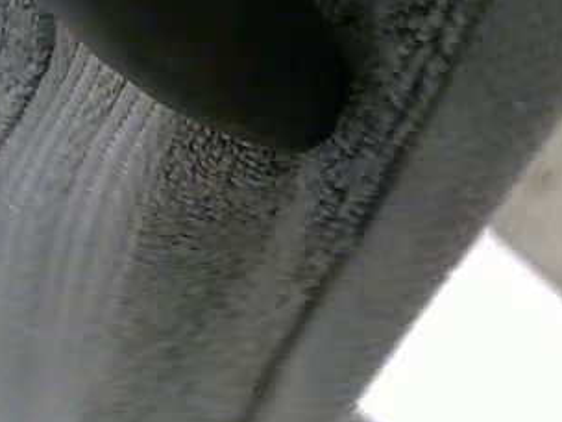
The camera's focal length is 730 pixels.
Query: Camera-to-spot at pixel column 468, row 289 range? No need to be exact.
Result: Approximately 59 cm.
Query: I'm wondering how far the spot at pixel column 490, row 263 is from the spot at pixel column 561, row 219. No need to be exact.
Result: About 8 cm apart.
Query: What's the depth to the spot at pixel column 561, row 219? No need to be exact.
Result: Its depth is about 65 cm.
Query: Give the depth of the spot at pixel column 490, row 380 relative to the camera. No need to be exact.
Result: Estimated at 52 cm.
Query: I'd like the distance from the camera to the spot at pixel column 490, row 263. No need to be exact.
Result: I'd say 64 cm.
